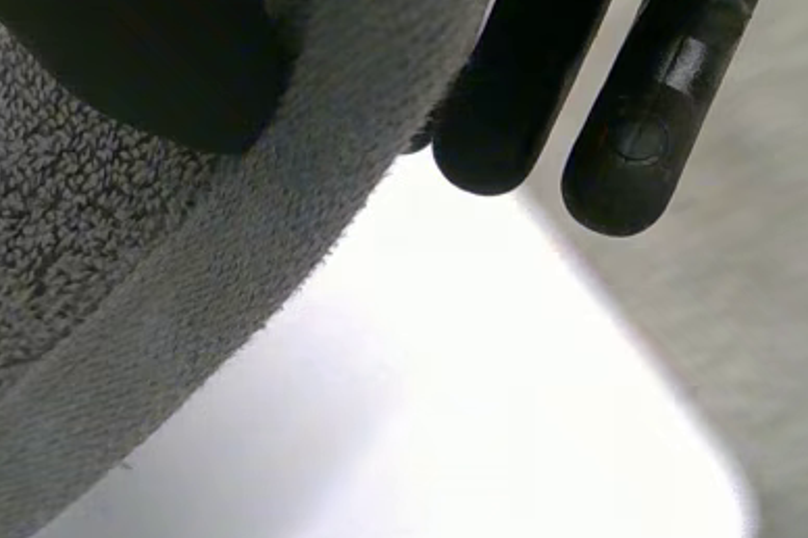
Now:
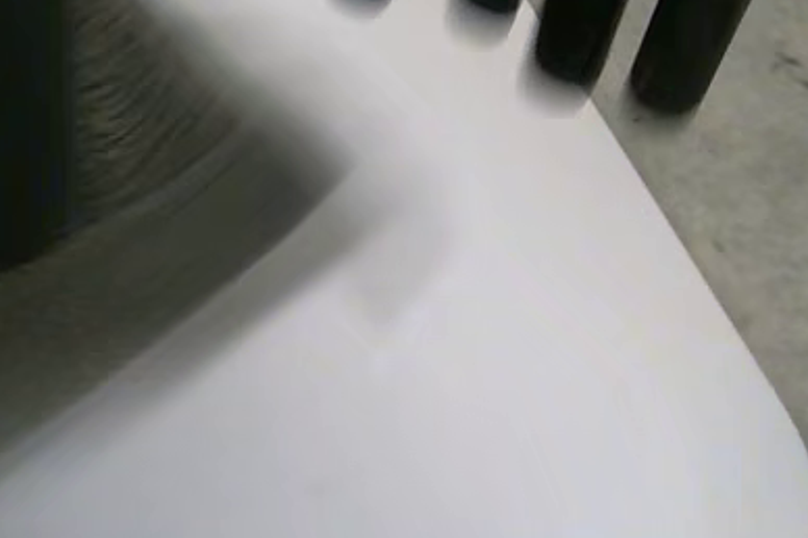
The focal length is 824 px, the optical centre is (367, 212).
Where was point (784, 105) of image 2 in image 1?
[689, 233]
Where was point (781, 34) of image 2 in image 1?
[679, 183]
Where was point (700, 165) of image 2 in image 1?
[638, 277]
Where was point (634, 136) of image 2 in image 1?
[588, 258]
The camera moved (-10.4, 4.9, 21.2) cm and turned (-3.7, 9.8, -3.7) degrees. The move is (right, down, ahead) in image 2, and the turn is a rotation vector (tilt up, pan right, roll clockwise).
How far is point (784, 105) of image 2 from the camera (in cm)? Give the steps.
In image 1: (689, 233)
Lens distortion: small
Without the rotation = (689, 233) rotated by (3.7, -9.8, 3.7) degrees = (535, 195)
Parallax in x = 535 - 784 = -249 px
Pixels from centre = 535 - 367 = 168 px
Depth = (focal length * move right - pixels from centre * move ahead) / parallax = (824 * (-10.4) - 168 * 21.2) / (-249) = (-8569.6 - 3561.6) / (-249) = -12131.2 / (-249) = 48.7 cm
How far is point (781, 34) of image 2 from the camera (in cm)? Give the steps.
In image 1: (679, 183)
Lens distortion: small
Without the rotation = (679, 183) rotated by (3.7, -9.8, 3.7) degrees = (530, 147)
Parallax in x = 530 - 781 = -251 px
Pixels from centre = 530 - 367 = 163 px
Depth = (focal length * move right - pixels from centre * move ahead) / parallax = (824 * (-10.4) - 163 * 21.2) / (-251) = (-8569.6 - 3455.6) / (-251) = -12025.2 / (-251) = 47.9 cm
